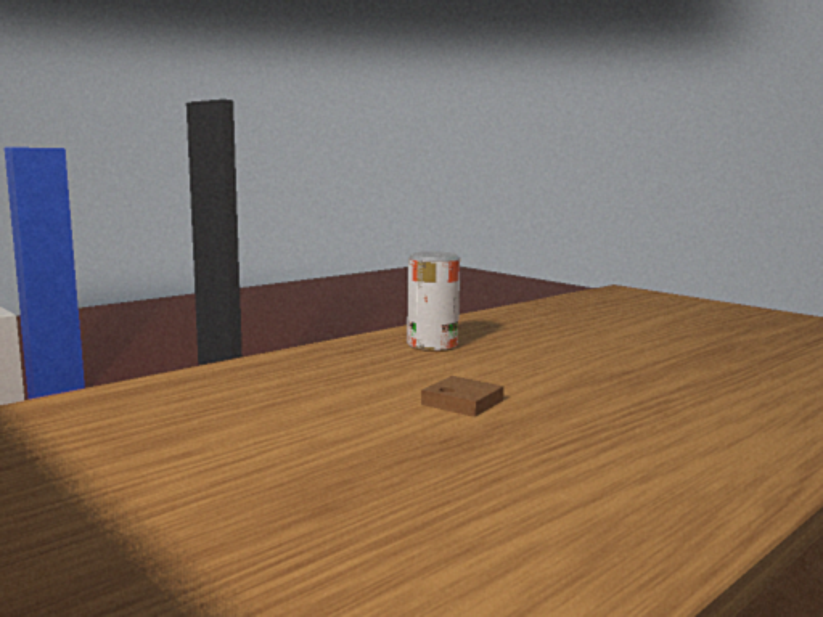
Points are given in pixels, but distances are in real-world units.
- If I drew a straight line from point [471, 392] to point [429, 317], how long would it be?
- 21.4 centimeters
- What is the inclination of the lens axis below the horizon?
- 12°
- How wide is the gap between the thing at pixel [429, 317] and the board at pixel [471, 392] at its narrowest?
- 15.0 centimeters
